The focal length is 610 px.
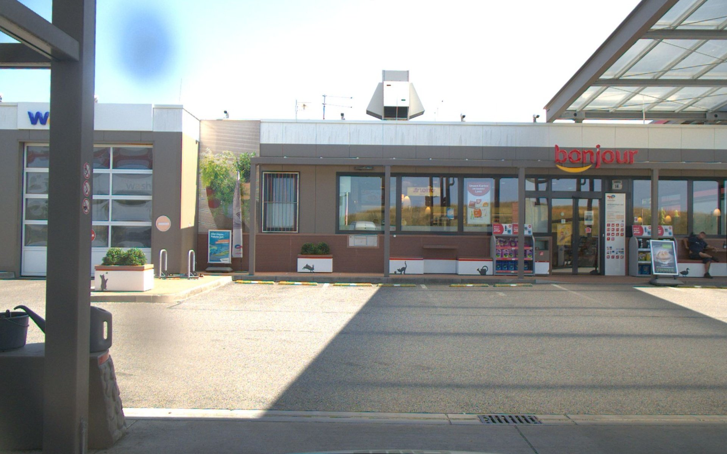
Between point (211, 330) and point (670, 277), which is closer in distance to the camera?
point (211, 330)

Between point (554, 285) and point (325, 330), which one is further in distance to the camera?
point (554, 285)

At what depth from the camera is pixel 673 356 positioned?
743 centimetres

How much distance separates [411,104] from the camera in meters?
21.0

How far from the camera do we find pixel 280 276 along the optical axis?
16401 mm

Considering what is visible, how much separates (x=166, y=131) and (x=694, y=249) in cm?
1549

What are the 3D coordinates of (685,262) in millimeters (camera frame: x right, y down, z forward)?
(9213, 1091, 17821)

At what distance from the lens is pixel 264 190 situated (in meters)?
18.2

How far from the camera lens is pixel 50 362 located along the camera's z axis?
3.74m

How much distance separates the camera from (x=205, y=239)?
18.2 meters

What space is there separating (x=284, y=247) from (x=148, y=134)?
483 centimetres

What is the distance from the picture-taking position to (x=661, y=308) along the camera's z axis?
11752mm

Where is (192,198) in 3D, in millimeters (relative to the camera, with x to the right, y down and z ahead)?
(-5080, -696, 17572)

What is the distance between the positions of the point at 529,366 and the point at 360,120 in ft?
40.3

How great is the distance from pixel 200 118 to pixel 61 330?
15.3 metres

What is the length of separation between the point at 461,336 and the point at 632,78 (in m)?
13.1

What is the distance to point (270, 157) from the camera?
60.1ft

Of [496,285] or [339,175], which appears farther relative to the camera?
[339,175]

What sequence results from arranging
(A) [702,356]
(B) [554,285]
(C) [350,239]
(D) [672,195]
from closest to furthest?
(A) [702,356] < (B) [554,285] < (C) [350,239] < (D) [672,195]

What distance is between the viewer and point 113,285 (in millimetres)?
12158

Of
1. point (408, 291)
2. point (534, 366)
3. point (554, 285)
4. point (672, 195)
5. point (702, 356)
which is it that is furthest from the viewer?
point (672, 195)

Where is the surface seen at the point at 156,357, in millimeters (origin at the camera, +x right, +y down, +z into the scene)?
(-2481, 1493, 7116)

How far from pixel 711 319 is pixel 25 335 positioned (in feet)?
34.0
